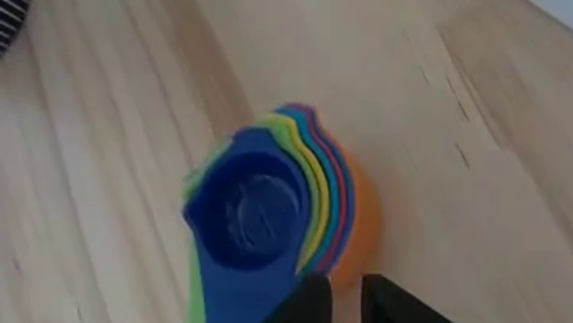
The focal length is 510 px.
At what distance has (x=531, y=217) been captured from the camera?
8.85 inches

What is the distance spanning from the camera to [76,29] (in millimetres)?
391

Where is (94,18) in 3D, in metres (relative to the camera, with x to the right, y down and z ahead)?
(-0.138, -0.102, 0.385)

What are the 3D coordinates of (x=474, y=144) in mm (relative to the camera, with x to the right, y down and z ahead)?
(90, -8, 244)

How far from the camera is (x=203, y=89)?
1.067 ft

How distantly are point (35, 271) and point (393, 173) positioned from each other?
258 millimetres

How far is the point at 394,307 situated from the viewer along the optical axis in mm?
84

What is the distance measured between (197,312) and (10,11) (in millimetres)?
318

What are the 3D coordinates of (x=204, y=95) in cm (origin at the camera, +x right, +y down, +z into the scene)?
(-5.0, -4.0, 32.4)

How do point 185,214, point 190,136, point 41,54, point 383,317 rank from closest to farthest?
point 383,317, point 185,214, point 190,136, point 41,54

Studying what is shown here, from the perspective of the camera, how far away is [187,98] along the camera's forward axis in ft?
1.081

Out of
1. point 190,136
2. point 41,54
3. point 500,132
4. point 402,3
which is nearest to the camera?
point 500,132

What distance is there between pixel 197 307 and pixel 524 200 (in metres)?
0.153

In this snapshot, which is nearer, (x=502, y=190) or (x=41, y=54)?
(x=502, y=190)

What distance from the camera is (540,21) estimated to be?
244mm

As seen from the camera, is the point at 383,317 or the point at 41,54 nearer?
the point at 383,317

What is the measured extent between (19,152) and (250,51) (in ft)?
0.660

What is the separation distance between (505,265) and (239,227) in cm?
12.1

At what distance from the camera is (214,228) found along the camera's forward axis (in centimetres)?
21.8

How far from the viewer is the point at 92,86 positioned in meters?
0.370

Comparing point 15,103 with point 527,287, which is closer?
point 527,287

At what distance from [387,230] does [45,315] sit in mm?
242

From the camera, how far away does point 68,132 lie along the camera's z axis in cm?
37.1
